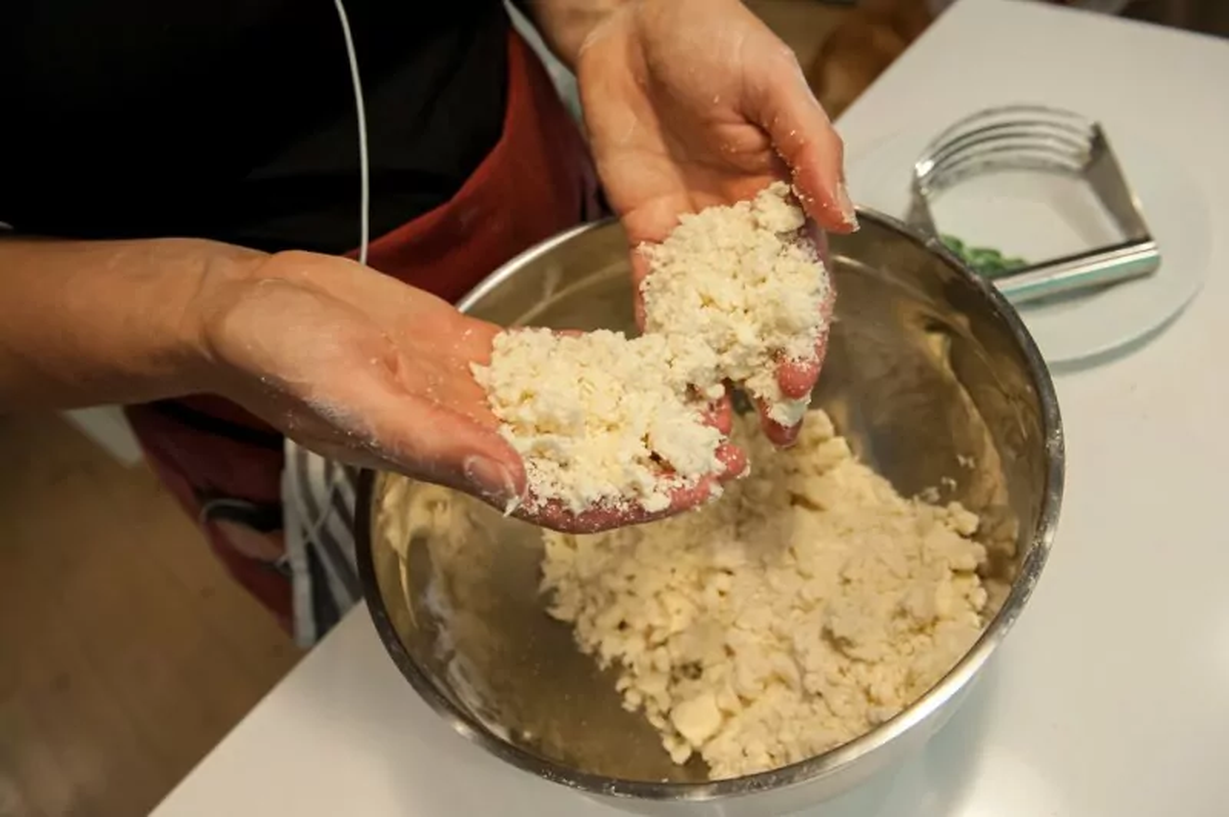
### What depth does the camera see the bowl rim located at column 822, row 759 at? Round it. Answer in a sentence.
The estimated depth of the bowl rim located at column 822, row 759 from the camera is 59 cm.

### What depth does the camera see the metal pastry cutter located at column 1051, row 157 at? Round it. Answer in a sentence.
The estimated depth of the metal pastry cutter located at column 1051, row 157 from the camera is 87 cm.

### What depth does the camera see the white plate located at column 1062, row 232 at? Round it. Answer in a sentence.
The estimated depth of the white plate located at column 1062, row 232 from the camera is 86 cm.

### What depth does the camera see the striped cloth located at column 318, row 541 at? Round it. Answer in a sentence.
The estimated depth of the striped cloth located at column 318, row 541 from the camera is 83 cm.

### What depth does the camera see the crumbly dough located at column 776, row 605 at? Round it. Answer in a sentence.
The estimated depth of the crumbly dough located at column 776, row 605 from the camera is 72 cm.

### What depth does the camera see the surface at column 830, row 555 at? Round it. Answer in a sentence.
The estimated depth of the surface at column 830, row 555 from the camera is 73 cm.

